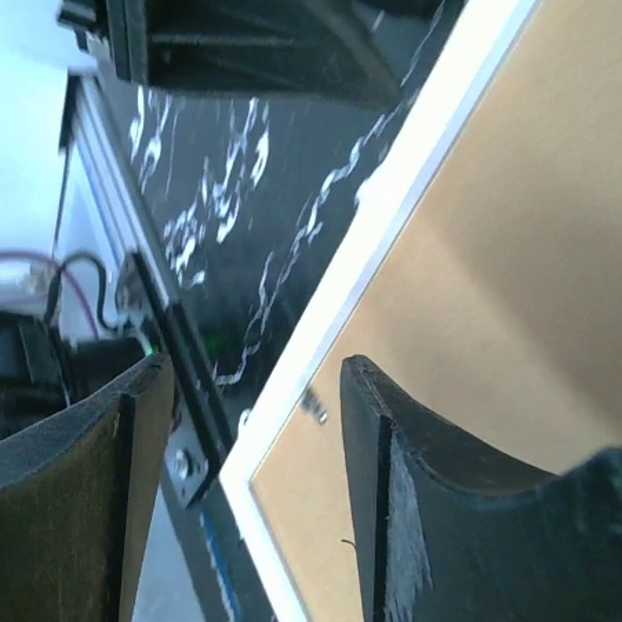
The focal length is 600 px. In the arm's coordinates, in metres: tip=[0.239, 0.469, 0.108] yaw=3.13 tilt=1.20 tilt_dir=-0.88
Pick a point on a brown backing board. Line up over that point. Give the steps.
Brown backing board: pixel (617, 291)
Going straight down, the gripper lands at: (472, 340)
Error right in the image ≈ 0.045 m
Error up in the image ≈ 0.018 m
Image right, in the arm's axes = (cos(yaw), sin(yaw)) = (cos(3.13), sin(3.13)) = (-1.000, 0.012)
Image up, in the arm's axes = (-sin(yaw), cos(yaw)) = (-0.012, -1.000)
Move = error right * image right + error up * image up = 0.045 * (-1.000, 0.012) + 0.018 * (-0.012, -1.000) = (-0.045, -0.017) m
Target = tip + move = (0.239, 0.469) + (-0.045, -0.017) = (0.194, 0.452) m
Distance to move = sqrt((-0.045)^2 + (-0.017)^2) = 0.048 m
Lined up before the move (within 0.02 m)? 0.048 >= 0.02, so no
